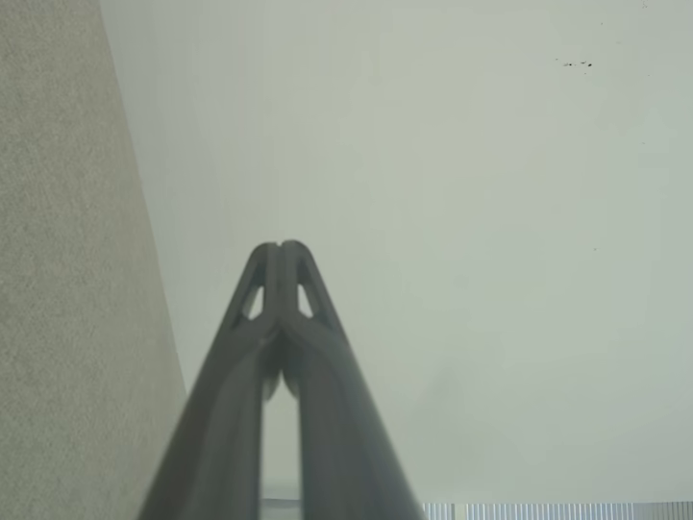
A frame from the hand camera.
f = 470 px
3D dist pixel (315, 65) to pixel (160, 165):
25 centimeters.
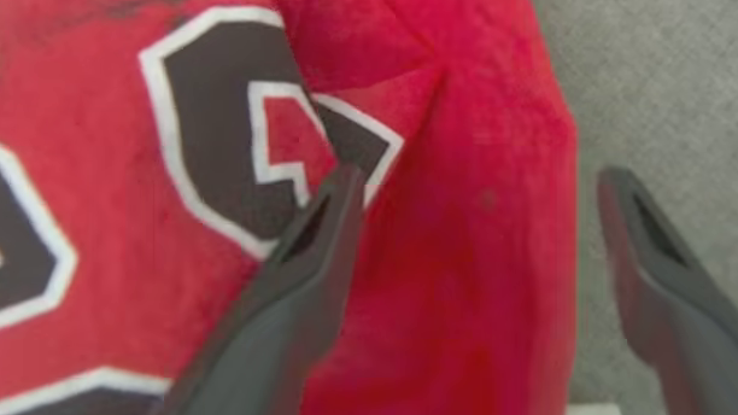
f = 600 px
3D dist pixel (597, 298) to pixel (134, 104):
11 centimeters.
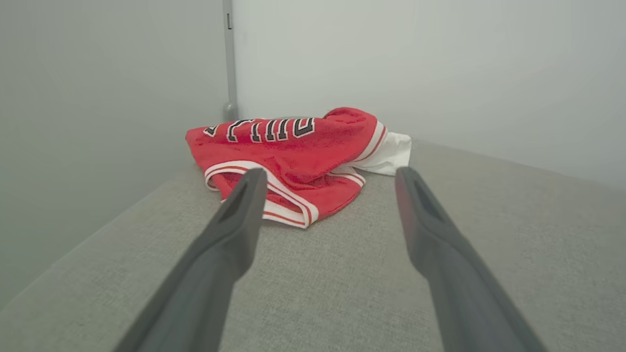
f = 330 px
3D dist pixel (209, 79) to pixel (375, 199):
58 centimeters.
